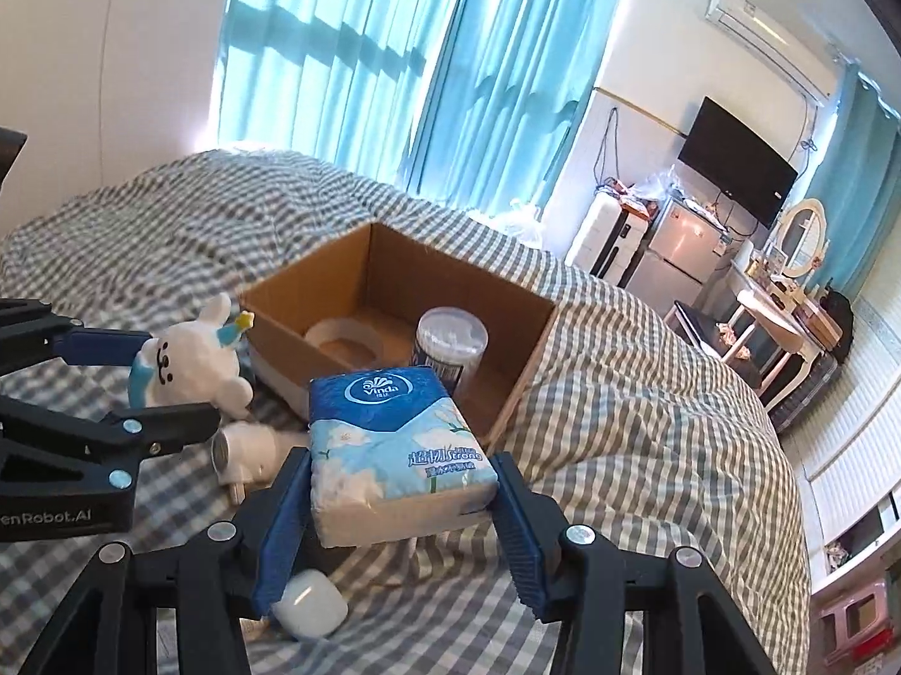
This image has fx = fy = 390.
Q: how wide would u say the blue Vinda tissue pack is
No need to be exact. Answer in a sentence.
A: The width of the blue Vinda tissue pack is 5 cm.
Q: Could you estimate how far the white plug adapter is from the camera? No need to be exact. Answer in a sentence.
A: The white plug adapter has a depth from the camera of 26 cm.
Q: Which one is deeper in the image, the small white case or the bear? Answer in a sentence.
A: Of the bear and the small white case, the camera is farther from the small white case.
